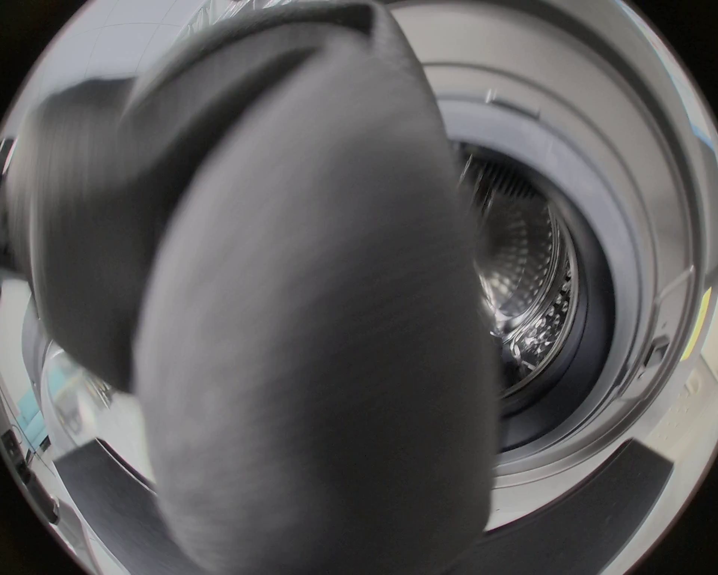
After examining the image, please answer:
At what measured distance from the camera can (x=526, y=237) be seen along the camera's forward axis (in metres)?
0.292

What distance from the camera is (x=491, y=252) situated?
0.326 meters

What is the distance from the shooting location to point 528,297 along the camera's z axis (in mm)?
320

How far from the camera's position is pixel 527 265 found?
1.016 feet

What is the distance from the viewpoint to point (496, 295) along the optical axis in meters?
0.350
